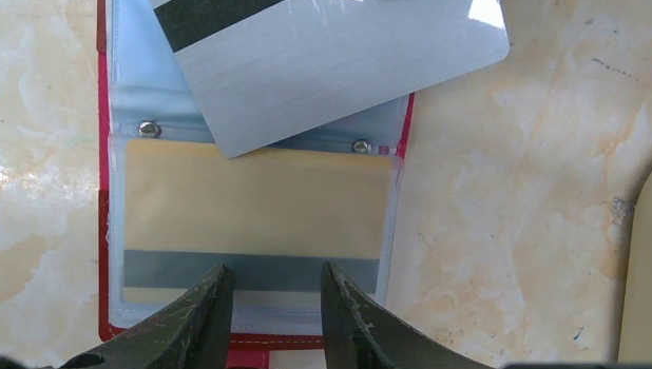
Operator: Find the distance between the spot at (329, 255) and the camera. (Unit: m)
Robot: 0.155 metres
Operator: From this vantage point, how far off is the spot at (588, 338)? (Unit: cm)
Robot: 20.7 centimetres
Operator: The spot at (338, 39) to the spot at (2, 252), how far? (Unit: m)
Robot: 0.131 metres
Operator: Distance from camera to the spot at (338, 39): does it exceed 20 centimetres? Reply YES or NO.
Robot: NO
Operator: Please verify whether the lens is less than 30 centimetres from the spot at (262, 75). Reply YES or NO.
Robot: YES
